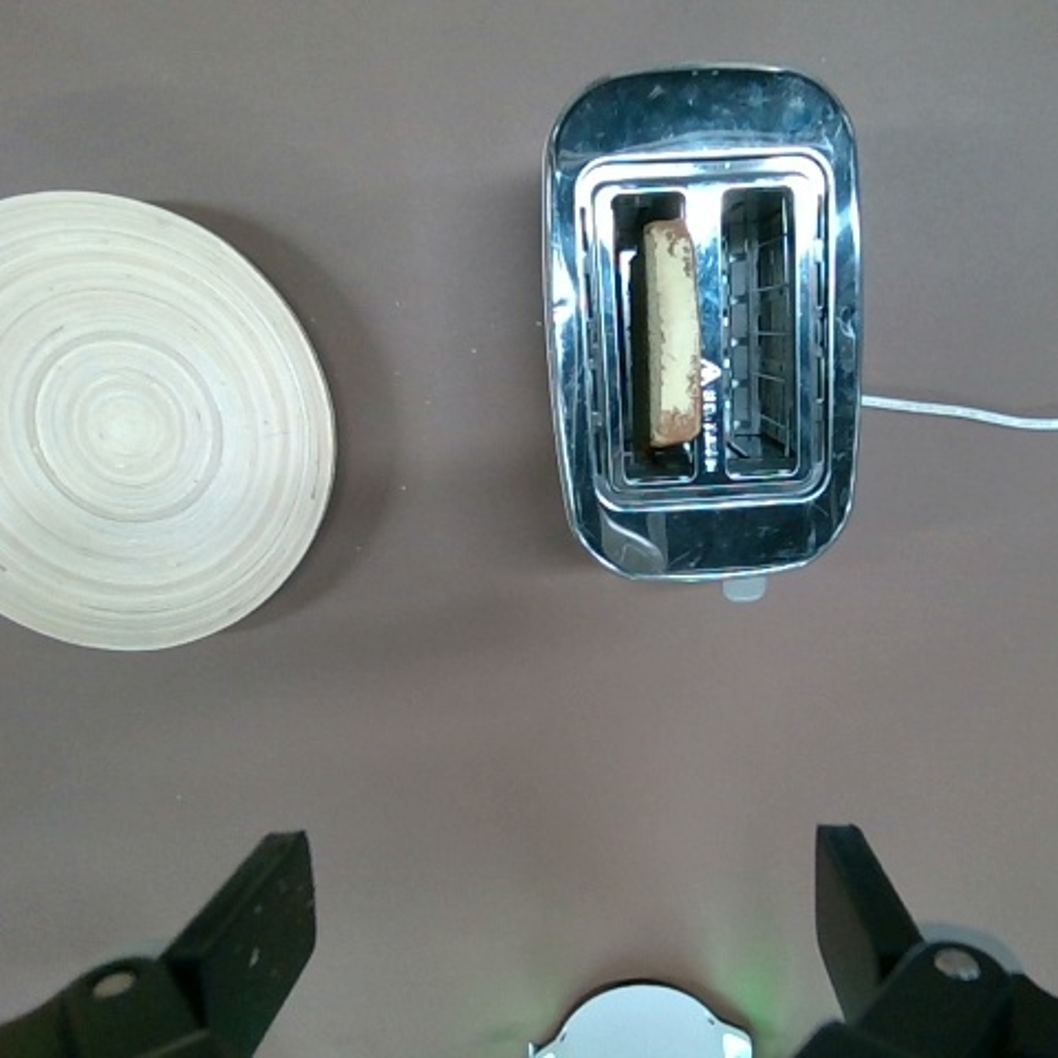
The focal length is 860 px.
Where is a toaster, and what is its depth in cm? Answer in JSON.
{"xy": [706, 318], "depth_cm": 41.2}
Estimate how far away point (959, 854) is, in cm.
68.9
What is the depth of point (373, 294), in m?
0.58
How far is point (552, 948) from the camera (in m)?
0.70
